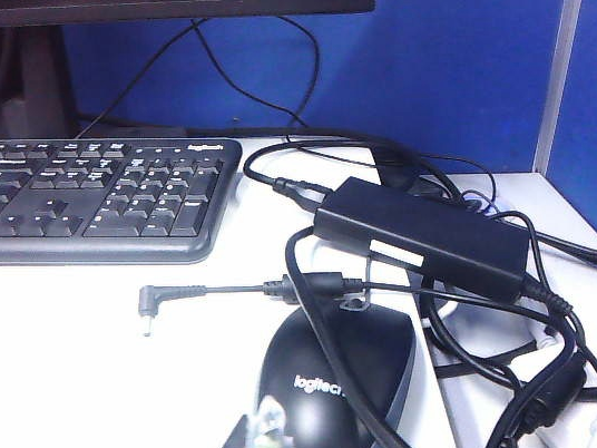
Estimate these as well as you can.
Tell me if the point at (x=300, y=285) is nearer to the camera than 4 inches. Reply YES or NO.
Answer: NO
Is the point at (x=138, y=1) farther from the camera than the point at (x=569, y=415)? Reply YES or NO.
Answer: YES
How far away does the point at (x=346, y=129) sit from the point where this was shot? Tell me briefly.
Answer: Depth: 22 inches.
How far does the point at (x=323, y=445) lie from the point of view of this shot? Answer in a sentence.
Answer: It's roughly 7 inches from the lens.
